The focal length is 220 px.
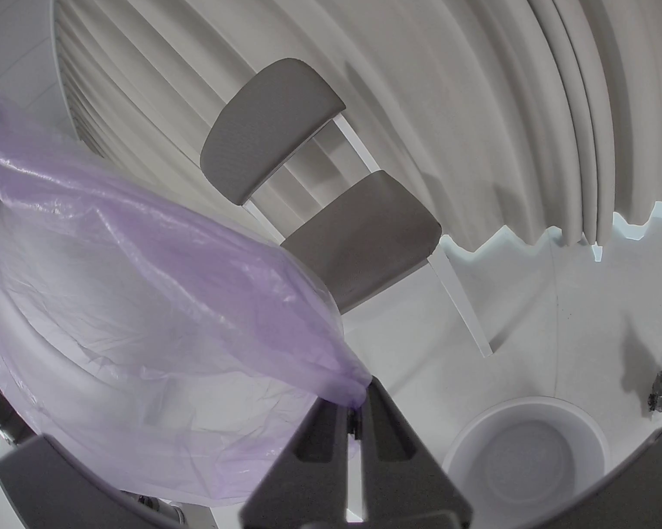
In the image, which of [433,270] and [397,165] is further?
[397,165]

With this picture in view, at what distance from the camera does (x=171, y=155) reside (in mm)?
1118

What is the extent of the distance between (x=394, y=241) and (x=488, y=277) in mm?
517

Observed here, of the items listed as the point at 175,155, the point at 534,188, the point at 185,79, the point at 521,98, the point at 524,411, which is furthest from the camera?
the point at 175,155

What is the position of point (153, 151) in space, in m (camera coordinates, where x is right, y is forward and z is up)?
(-1.142, 1.123, 0.702)

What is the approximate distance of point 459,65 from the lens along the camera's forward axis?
31.0cm

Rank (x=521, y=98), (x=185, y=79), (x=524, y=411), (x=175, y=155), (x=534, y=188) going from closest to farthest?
(x=524, y=411)
(x=521, y=98)
(x=534, y=188)
(x=185, y=79)
(x=175, y=155)

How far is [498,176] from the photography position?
0.479m

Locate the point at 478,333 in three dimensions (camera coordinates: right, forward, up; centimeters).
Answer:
(30.2, 39.8, -14.6)

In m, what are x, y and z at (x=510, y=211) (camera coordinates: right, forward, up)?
(0.526, 0.533, 0.156)

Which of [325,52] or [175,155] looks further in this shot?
[175,155]

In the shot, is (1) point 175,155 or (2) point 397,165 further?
(1) point 175,155

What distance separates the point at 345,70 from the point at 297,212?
61.5 centimetres

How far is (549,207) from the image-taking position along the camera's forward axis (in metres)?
0.446

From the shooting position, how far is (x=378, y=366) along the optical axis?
68.1 centimetres

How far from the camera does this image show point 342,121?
492 millimetres

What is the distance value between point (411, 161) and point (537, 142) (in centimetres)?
35.5

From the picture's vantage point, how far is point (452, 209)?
1.935ft

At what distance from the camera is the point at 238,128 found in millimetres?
489

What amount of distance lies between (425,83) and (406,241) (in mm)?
423

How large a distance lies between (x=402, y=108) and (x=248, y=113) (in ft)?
1.201

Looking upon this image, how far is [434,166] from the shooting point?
51.0 centimetres

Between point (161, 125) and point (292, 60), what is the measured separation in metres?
0.915
